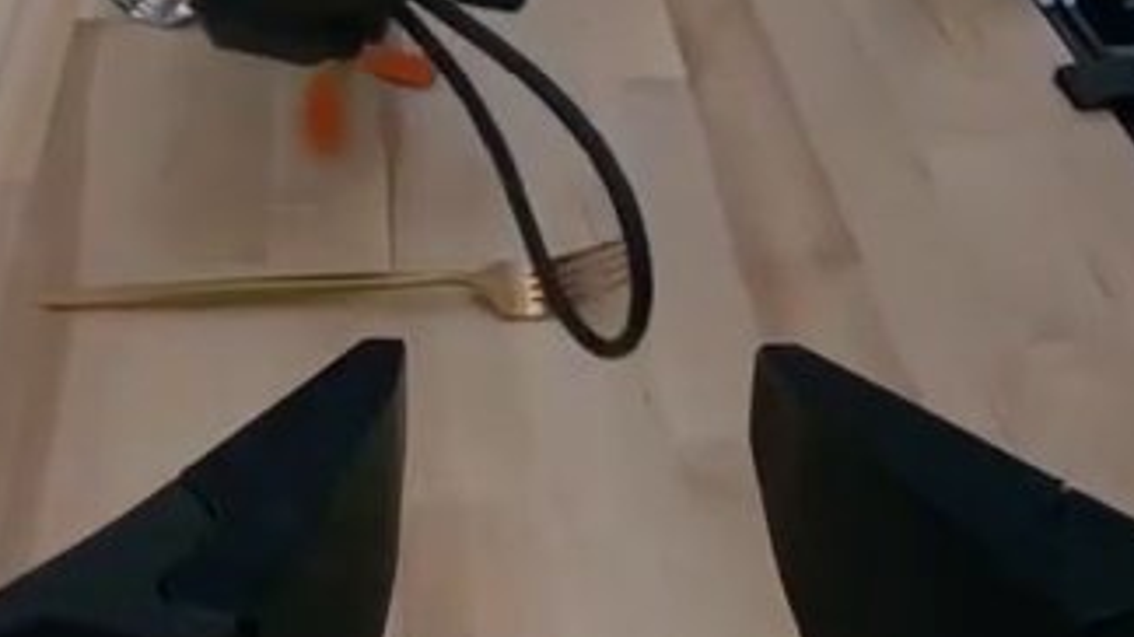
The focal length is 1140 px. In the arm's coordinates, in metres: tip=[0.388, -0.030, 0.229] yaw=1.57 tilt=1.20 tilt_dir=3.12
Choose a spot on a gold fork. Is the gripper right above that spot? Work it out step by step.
Gold fork: pixel (593, 271)
Where the gripper would land: below the picture
Offset right in the picture ≈ 0.038 m
Offset up in the picture ≈ 0.239 m
Picture right, in the arm's axes = (cos(yaw), sin(yaw)) = (cos(1.57), sin(1.57)) = (0.001, 1.000)
Picture up, in the arm's axes = (-sin(yaw), cos(yaw)) = (-1.000, 0.001)
Move = offset right × picture right + offset up × picture up = 0.038 × (0.001, 1.000) + 0.239 × (-1.000, 0.001) = (-0.239, 0.038) m
New position = tip + move = (0.388, -0.030) + (-0.239, 0.038) = (0.149, 0.008) m
Distance to move = √((-0.239)² + 0.038²) = 0.242 m
Lined up (within 0.02 m)? 0.242 ≥ 0.02, so no
